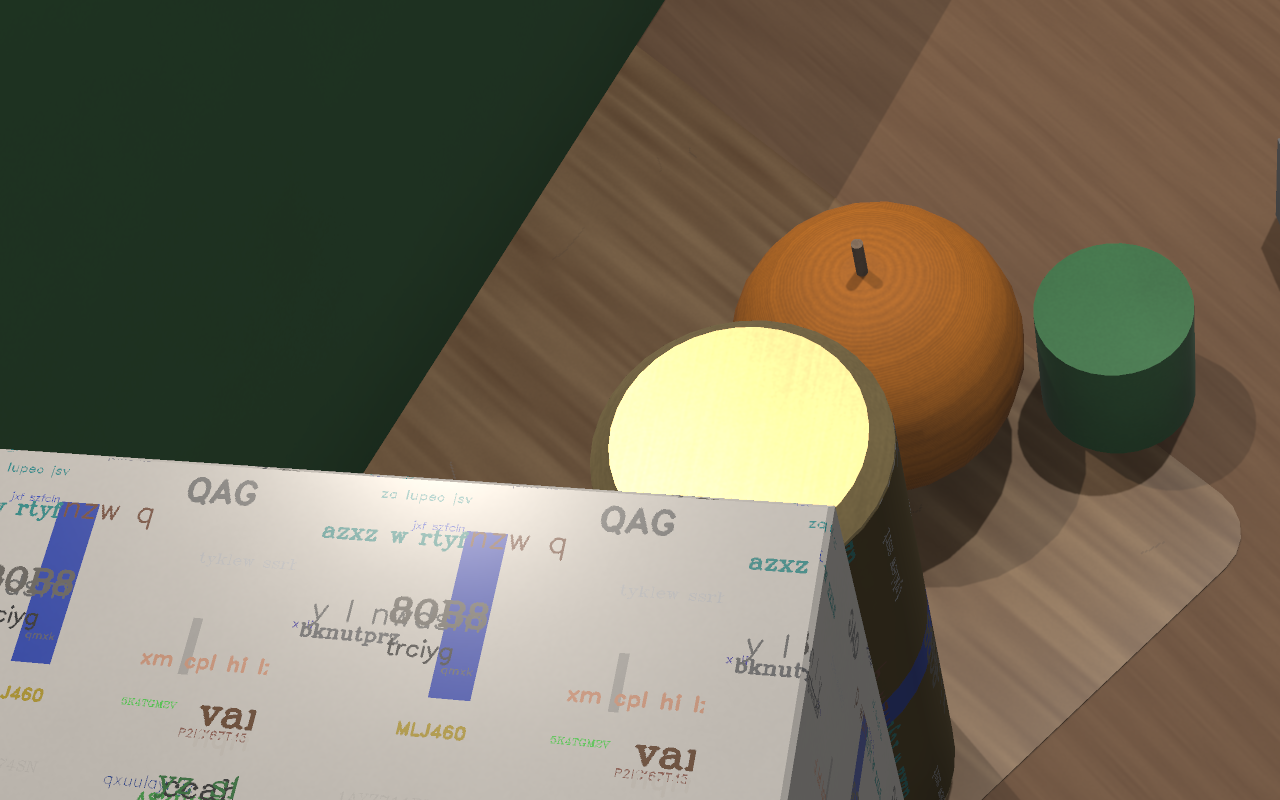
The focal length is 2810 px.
Q: Check whether the distance from the camera to the cylinder at pixel (x=1116, y=347) exceeds 20 cm.
A: yes
Q: Check whether the distance from the camera to point (x=207, y=8) exceeds 30 cm.
A: yes
Q: Check whether the distance from the camera to point (x=994, y=312) exceeds 100 cm.
A: no
